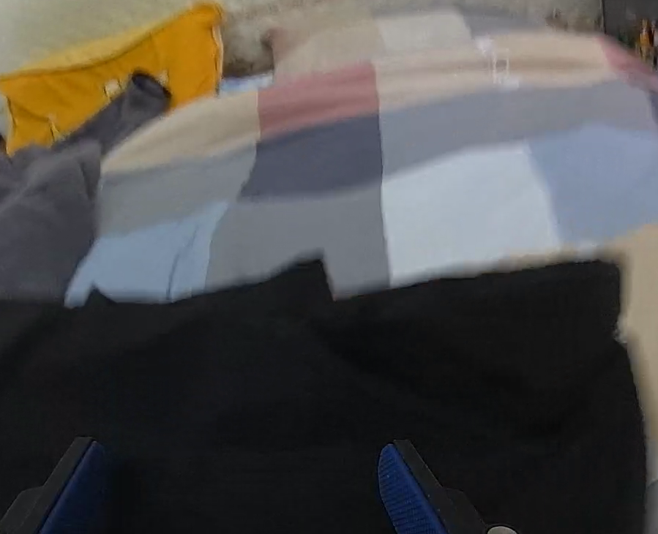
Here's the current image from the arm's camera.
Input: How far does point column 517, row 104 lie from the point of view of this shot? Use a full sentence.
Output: The distance between the lens and point column 517, row 104 is 555 mm.
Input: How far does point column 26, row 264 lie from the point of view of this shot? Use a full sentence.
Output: The distance between the lens and point column 26, row 264 is 469 mm.
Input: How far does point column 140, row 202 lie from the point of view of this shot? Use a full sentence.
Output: The distance between the lens and point column 140, row 202 is 590 mm.
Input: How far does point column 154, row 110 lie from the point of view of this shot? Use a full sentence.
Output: The distance between the lens and point column 154, row 110 is 788 mm.
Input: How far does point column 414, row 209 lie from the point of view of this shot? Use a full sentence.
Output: The distance between the lens and point column 414, row 209 is 462 mm.
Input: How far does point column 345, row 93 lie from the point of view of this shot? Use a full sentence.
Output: The distance between the lens and point column 345, row 93 is 646 mm.
